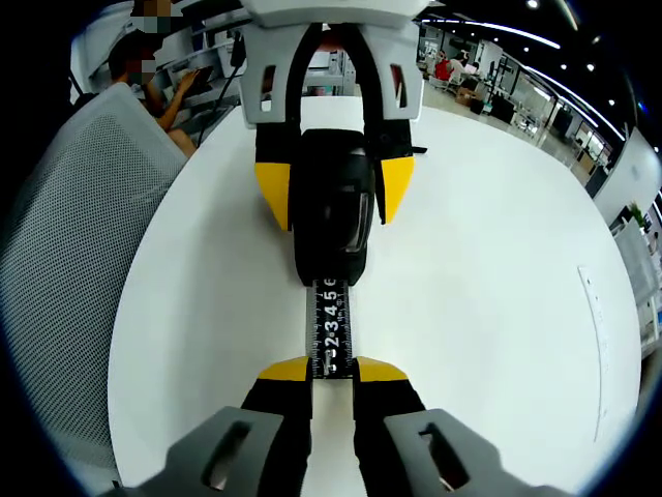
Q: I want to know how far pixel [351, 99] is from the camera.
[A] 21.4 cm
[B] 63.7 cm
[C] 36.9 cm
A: C
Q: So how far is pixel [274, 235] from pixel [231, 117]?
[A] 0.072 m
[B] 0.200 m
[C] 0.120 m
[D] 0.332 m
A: D
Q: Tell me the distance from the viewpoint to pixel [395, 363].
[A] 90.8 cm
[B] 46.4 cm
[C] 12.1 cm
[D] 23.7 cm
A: C
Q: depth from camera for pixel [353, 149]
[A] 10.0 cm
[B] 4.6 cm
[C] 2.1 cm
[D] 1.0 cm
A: A
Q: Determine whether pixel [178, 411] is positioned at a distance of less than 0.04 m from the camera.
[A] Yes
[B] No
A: B
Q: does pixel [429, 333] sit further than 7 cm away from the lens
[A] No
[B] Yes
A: B
